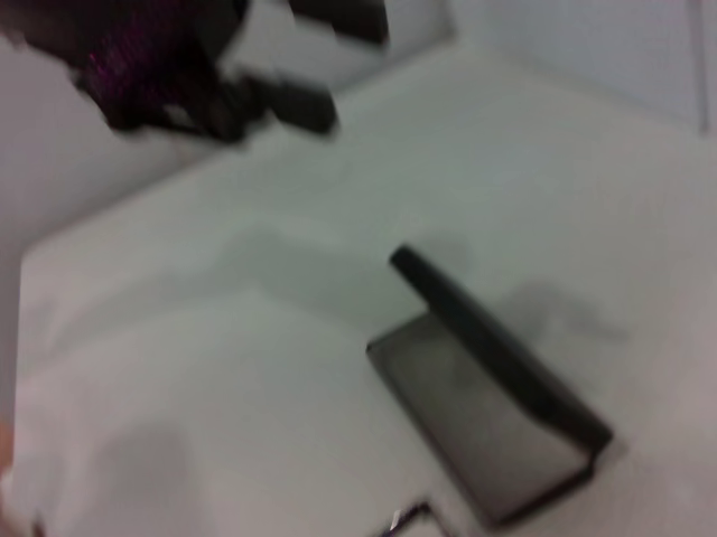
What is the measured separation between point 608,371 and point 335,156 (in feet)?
1.21

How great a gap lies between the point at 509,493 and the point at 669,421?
91 millimetres

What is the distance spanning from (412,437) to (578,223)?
20.3 centimetres

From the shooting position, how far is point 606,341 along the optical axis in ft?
1.30

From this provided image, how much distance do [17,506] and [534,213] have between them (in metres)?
0.41

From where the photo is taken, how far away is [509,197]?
0.53 metres

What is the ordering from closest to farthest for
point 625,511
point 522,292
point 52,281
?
point 625,511 < point 522,292 < point 52,281

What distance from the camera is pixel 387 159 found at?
629 mm

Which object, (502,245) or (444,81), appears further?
(444,81)

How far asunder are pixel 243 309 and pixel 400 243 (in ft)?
0.43

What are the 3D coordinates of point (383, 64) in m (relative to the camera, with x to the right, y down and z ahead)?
(0.021, -0.248, 0.820)

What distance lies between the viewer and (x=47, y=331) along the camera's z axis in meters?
0.58

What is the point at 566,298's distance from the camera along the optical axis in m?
0.43

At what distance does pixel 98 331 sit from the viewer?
55.8 cm

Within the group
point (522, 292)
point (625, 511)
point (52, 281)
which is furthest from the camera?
point (52, 281)

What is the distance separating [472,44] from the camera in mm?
771

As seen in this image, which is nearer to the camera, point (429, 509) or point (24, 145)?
point (429, 509)

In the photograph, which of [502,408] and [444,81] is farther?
[444,81]

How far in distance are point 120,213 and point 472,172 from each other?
1.219 ft

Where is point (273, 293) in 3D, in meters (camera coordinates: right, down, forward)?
(-0.071, 0.018, 0.520)

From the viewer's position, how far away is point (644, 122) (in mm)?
555

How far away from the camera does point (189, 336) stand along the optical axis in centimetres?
51.2

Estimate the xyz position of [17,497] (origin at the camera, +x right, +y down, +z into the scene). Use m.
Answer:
(-0.228, 0.149, 0.448)
